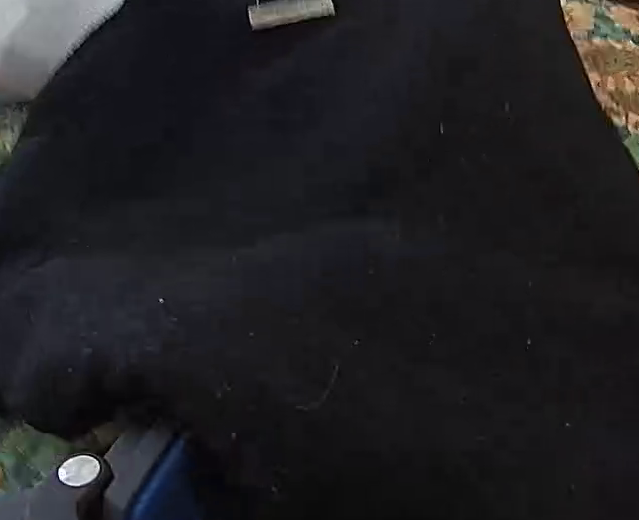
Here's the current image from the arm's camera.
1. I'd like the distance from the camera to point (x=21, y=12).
0.327 metres
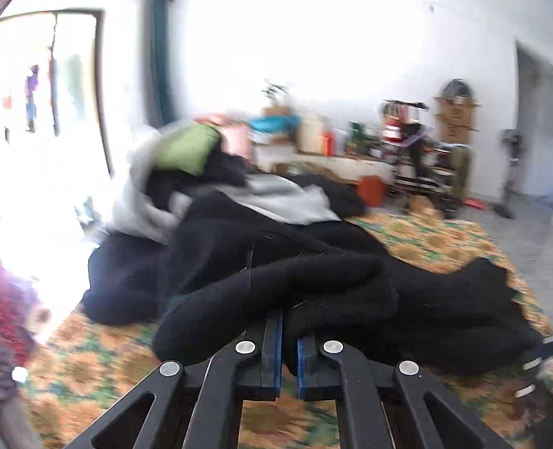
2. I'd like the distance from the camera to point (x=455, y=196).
2.030 metres
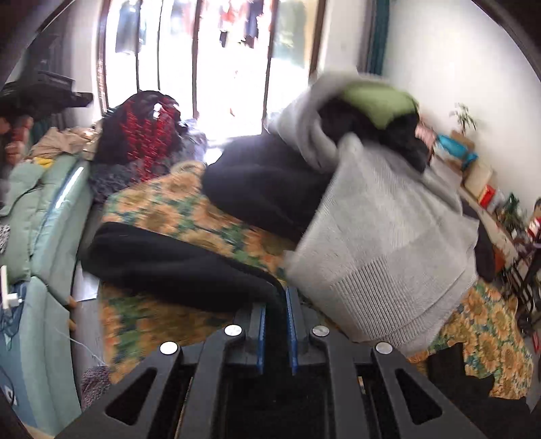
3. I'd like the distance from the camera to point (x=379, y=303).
0.132 metres
